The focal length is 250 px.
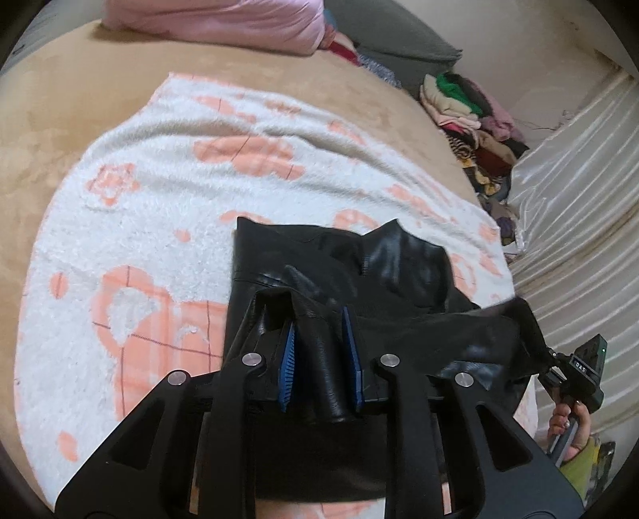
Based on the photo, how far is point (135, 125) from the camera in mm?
210

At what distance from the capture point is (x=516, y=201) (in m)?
1.429

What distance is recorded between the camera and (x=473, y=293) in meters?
0.442

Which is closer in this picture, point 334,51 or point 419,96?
point 334,51

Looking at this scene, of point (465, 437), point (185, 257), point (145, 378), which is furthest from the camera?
point (185, 257)

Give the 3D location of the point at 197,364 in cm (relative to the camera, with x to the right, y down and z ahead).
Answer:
(-9.4, 8.6, 16.1)

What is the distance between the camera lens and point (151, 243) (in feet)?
0.601

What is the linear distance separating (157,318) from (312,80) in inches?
28.72

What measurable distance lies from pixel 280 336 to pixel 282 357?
0.014m

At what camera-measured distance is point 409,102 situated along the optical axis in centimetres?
126.3

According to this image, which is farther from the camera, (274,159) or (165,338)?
(274,159)

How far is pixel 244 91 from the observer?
1.201 ft

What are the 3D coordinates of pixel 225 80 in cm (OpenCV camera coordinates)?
(-19.1, -35.4, 38.1)

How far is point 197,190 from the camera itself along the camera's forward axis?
0.768ft

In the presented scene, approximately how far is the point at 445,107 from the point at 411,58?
1.681 feet

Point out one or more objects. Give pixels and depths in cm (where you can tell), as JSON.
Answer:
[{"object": "tan bed cover", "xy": [60, 104]}, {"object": "black leather-look garment", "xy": [344, 272], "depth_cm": 23.0}]

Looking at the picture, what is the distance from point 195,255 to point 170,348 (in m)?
0.086

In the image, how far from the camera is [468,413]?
1.82 inches
